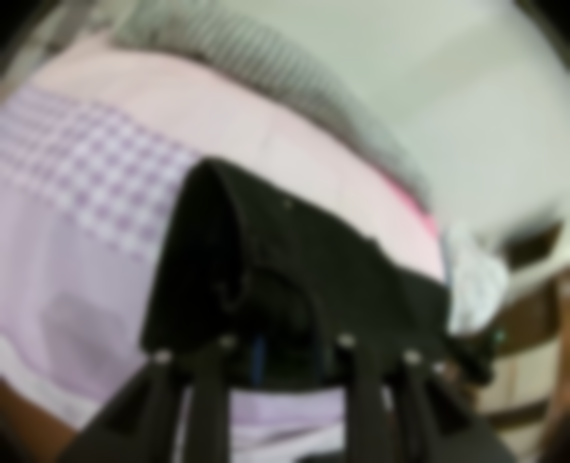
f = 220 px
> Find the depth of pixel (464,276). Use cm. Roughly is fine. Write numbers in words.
eighty-two centimetres
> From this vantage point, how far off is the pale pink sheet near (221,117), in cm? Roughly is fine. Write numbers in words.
twenty-four centimetres
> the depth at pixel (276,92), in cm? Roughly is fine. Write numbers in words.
thirty centimetres
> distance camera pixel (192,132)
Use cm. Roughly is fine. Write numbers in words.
twenty-one centimetres
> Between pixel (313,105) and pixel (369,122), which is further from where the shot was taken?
pixel (369,122)
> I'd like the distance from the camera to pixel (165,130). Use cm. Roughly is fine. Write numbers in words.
nineteen centimetres
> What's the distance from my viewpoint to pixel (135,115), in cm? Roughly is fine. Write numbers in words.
seventeen centimetres
